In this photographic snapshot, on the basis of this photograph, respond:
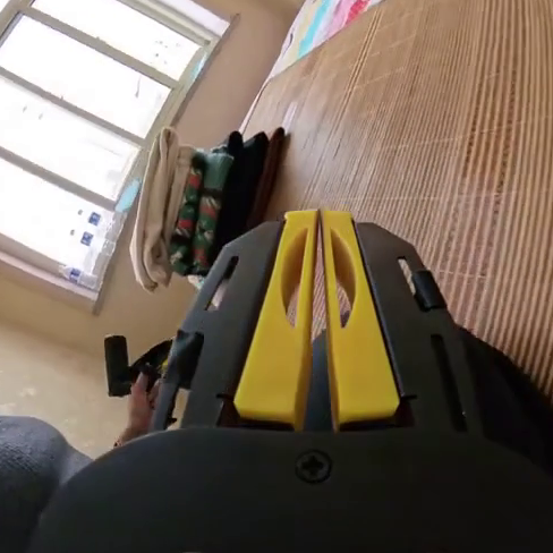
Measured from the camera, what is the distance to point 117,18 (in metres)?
1.517

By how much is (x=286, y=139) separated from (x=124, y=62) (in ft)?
5.163

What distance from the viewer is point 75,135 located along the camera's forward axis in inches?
63.29

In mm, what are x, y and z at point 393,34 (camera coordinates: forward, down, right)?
(536, -529, 251)

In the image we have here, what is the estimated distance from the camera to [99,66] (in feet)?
5.121

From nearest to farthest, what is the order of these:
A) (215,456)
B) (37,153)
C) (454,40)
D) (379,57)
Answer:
(215,456), (454,40), (379,57), (37,153)

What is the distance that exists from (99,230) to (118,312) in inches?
19.13

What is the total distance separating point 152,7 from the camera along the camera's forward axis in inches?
61.60

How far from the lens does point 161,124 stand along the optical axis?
1782mm

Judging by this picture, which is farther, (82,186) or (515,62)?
(82,186)

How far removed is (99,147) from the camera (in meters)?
1.681

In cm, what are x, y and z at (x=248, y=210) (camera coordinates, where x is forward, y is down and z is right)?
(78.3, -16.3, -7.2)

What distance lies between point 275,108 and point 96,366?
5.619 ft

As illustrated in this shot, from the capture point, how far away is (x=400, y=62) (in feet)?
1.611

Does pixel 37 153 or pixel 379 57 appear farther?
pixel 37 153

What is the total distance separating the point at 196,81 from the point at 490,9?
1.724 metres

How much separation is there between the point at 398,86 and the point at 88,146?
6.083 feet

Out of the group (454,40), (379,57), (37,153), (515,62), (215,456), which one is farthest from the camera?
(37,153)

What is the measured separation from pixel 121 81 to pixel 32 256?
120.4cm

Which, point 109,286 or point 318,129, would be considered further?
point 109,286

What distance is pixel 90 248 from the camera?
173.6 cm

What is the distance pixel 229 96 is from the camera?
1.705 metres

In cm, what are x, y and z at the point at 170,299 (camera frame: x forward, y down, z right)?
(187.9, 14.9, -63.6)
